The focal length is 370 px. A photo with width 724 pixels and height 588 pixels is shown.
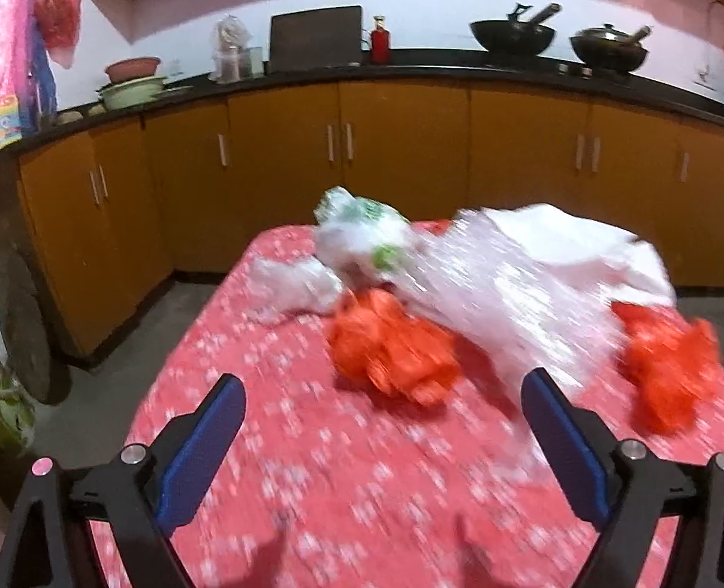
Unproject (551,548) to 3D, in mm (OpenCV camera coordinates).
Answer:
(104, 149, 153)

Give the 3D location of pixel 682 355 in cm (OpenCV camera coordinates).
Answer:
(23.1, 4.9, 19.1)

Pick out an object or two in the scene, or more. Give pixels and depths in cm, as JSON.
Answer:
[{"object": "table", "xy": [290, 489], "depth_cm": 20.7}]

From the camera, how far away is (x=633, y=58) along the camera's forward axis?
2.724ft

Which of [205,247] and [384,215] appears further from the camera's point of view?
[205,247]

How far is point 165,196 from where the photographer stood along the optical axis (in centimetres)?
122.5

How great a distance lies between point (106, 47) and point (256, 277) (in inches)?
77.13

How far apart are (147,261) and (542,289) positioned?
1.40m

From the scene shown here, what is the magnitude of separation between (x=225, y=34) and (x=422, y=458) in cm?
160.3

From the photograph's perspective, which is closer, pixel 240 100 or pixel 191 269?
pixel 240 100

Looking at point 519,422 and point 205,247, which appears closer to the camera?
point 519,422

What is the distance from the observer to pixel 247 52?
4.087 feet

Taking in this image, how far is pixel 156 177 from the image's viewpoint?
1192mm

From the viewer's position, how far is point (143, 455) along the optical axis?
69 mm

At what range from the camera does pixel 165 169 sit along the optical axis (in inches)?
45.99

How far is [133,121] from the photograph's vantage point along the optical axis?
1035 mm

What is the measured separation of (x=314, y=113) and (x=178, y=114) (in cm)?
50.6

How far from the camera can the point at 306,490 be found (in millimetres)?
206
